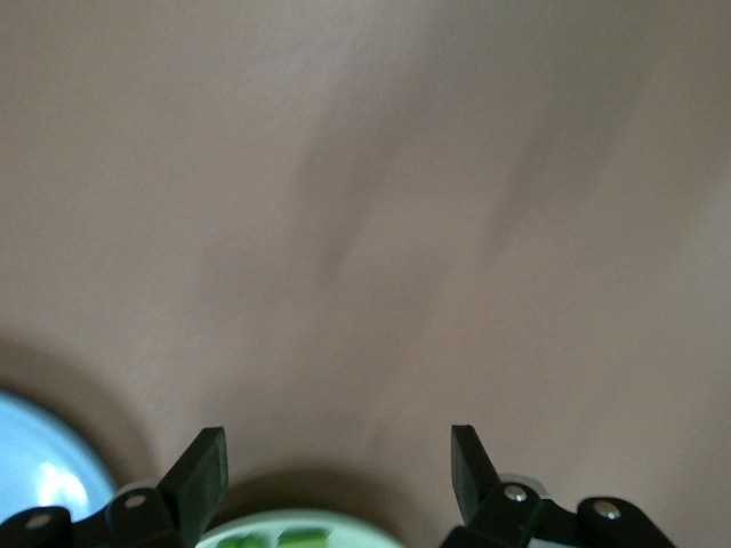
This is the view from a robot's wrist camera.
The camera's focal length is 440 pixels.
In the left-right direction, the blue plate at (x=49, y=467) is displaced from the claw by 16.8 centimeters to the left.
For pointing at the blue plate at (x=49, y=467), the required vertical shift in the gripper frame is down.
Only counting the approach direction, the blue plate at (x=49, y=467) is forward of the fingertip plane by 7.9 centimeters.
